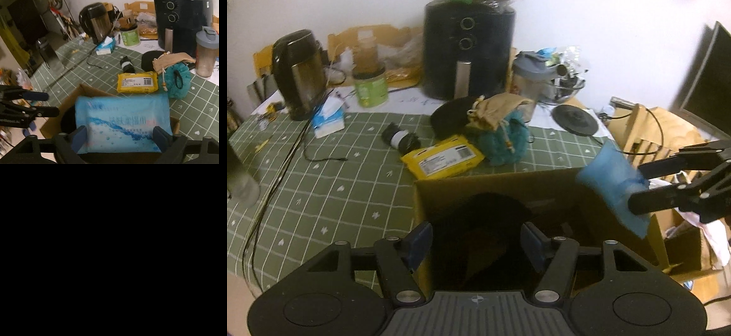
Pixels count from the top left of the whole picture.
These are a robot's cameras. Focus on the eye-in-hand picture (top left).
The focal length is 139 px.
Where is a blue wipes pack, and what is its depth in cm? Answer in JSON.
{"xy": [122, 122], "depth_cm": 14.8}
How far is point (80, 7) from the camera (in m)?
1.60
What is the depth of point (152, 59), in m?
0.46
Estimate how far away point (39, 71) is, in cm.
81.5
